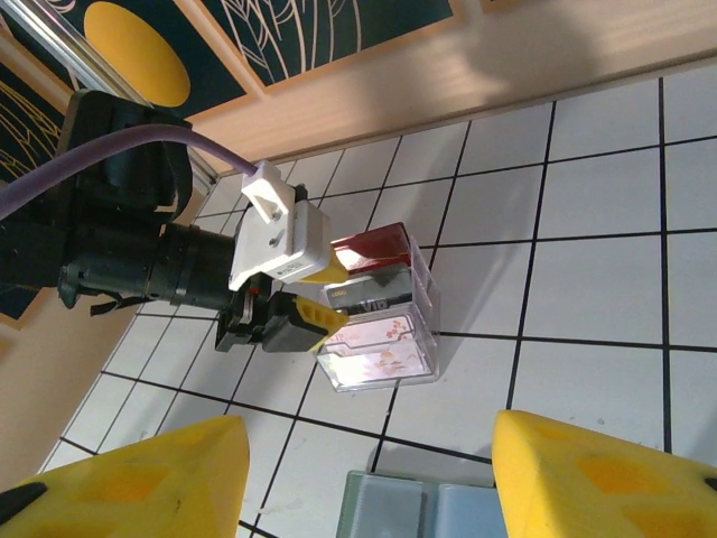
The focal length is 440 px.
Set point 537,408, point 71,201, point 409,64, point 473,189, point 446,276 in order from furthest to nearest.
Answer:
point 409,64
point 473,189
point 446,276
point 537,408
point 71,201

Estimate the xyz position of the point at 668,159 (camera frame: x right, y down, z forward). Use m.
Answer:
(0.272, -0.100, 0.384)

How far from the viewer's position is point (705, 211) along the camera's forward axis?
0.343m

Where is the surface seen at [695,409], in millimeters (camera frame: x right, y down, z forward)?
(212, 86, 276)

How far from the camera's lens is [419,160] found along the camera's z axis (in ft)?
1.848

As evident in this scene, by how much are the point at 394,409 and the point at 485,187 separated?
0.834 feet

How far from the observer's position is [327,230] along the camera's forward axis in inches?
11.39

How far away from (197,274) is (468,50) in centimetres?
42.3

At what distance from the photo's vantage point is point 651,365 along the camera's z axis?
0.301 m

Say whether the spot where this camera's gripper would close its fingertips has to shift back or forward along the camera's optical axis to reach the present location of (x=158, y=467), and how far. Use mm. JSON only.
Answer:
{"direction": "back", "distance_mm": 24}

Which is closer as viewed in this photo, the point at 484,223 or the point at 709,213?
the point at 709,213

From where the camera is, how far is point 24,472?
2.040 feet

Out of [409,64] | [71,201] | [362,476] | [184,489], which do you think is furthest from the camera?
[409,64]

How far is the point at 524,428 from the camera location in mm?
79

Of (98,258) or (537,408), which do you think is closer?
(98,258)

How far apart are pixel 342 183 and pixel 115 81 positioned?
0.459 metres

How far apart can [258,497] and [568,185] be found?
41.2 centimetres

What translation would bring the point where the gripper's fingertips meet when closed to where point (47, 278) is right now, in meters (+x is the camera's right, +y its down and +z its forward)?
(-0.179, -0.032, 0.157)

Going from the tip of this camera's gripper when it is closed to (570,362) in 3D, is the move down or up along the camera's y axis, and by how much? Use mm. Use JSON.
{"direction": "down", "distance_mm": 32}

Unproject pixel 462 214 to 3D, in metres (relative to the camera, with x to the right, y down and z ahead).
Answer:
(0.111, -0.063, 0.472)

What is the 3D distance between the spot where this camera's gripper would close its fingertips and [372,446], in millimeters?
301

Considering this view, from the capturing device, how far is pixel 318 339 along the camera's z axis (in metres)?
0.334

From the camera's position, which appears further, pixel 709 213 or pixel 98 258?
pixel 709 213

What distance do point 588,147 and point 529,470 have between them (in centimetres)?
44.5

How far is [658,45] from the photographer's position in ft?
1.483

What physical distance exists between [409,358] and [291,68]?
1.523 ft

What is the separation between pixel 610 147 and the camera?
1.391ft
